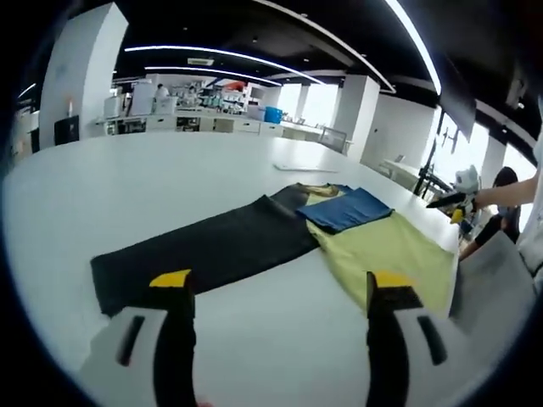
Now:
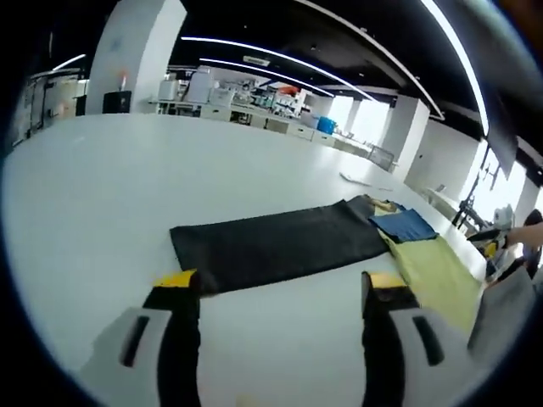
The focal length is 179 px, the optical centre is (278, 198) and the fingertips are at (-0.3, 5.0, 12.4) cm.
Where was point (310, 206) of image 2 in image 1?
[233, 207]
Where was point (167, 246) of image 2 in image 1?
[88, 278]
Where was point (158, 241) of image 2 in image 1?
[82, 274]
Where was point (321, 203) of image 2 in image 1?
[244, 203]
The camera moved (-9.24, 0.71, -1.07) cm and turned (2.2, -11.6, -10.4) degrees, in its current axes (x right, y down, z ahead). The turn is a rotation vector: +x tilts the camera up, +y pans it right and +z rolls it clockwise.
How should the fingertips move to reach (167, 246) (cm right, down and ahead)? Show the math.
In image 1: (88, 278)
Lens distortion: too large to triangulate
Estimated depth ≈ 15.6 cm
Right of the camera ≈ -11.6 cm
Down from the camera ≈ 5.0 cm
Offset = (right, down, depth) - fingertips = (-11.6, 5.0, 15.6) - (-0.3, 5.0, 12.4) = (-11.3, 0.0, 3.2) cm
Between the fingers? no
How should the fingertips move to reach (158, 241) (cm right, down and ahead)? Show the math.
In image 1: (82, 274)
Lens distortion: too large to triangulate
Estimated depth ≈ 15.6 cm
Right of the camera ≈ -12.9 cm
Down from the camera ≈ 4.6 cm
Offset = (right, down, depth) - fingertips = (-12.9, 4.6, 15.6) - (-0.3, 5.0, 12.4) = (-12.6, -0.4, 3.2) cm
Between the fingers? no
